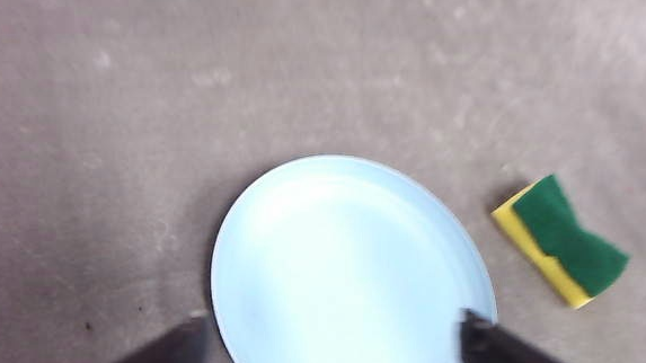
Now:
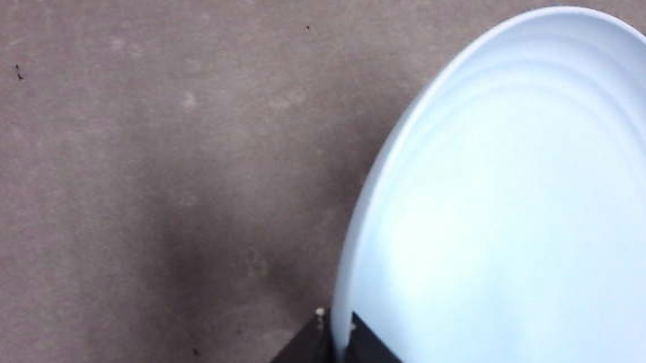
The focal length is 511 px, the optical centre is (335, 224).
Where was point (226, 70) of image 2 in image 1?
[147, 37]
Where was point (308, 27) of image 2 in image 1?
[238, 14]
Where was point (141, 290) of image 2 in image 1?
[26, 252]
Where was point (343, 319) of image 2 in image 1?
moved
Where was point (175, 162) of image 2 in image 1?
[80, 121]
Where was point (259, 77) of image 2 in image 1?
[184, 50]
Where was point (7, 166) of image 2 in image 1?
out of view
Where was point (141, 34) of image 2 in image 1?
out of view
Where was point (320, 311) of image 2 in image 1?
on the gripper
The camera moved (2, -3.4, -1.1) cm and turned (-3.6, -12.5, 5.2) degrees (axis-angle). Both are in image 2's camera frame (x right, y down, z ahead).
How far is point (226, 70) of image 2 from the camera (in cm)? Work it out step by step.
In image 1: (147, 37)
Lens distortion: small
With the camera's turn undone = (147, 37) rotated by (3.6, 12.5, -5.2) degrees = (246, 24)
Parallax in y = 24 - 70 = -46 px
Pixels from centre = 24 - 224 = -200 px
Depth = (focal length * move down - pixels from centre * move ahead) / parallax = (511 * (-3.4) - (-200) * (-1.1)) / (-46) = (-1737.4 - 220) / (-46) = -1957.4 / (-46) = 42.6 cm
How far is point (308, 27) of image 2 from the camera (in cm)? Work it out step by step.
In image 1: (238, 14)
Lens distortion: small
With the camera's turn undone = (238, 14) rotated by (3.6, 12.5, -5.2) degrees = (329, -15)
Parallax in y = -15 - 27 = -42 px
Pixels from centre = -15 - 224 = -239 px
Depth = (focal length * move down - pixels from centre * move ahead) / parallax = (511 * (-3.4) - (-239) * (-1.1)) / (-42) = (-1737.4 - 262.9) / (-42) = -2000.3 / (-42) = 47.6 cm
